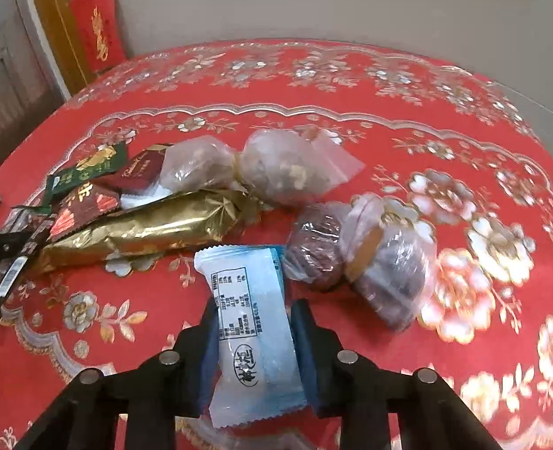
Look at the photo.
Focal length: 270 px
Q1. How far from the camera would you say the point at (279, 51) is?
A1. 39.4 cm

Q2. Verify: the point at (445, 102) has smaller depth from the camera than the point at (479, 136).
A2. No

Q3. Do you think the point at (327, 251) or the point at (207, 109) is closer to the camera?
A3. The point at (327, 251)

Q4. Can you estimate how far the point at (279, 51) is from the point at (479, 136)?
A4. 33.6 cm

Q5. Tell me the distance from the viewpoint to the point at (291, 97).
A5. 27.3 cm

